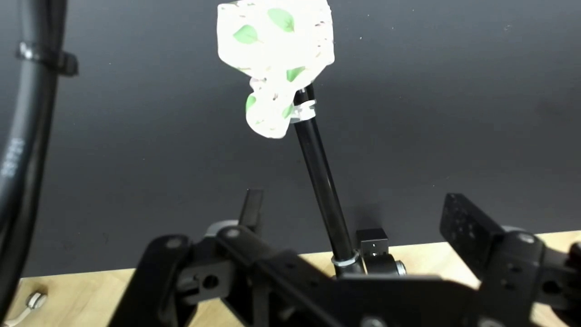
Prompt: Is the surface at (289,205) more than 40 inches from where the picture was taken? (Y/N)
Response: N

Prompt: Looking at this photo, what's the depth of the surface at (529,276)? Tell me briefly.
Response: 3.4 inches or so.

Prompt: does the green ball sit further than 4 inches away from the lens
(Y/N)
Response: I can't find the green ball in this picture.

Prompt: Tell me which of the cloth and the surface at (12,61) sits nearer to the lens. Tell me briefly.
Response: Should be the cloth.

